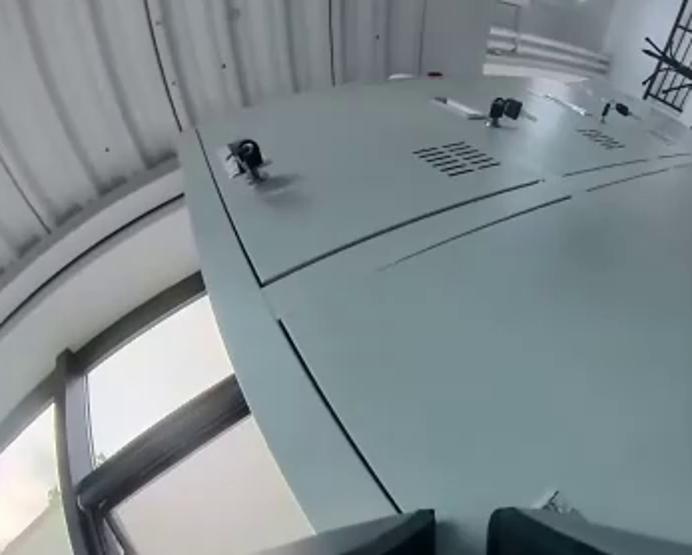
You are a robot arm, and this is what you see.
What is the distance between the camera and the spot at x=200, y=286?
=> Looks like 144.8 centimetres.
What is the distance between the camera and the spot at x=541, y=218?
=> Looks like 20.6 centimetres.
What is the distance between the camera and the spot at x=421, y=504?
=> Looks like 8.9 centimetres.
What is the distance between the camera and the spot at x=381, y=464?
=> Looks like 10.4 centimetres.
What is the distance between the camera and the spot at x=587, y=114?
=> Looks like 44.6 centimetres.
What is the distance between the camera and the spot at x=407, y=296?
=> Looks like 16.5 centimetres.
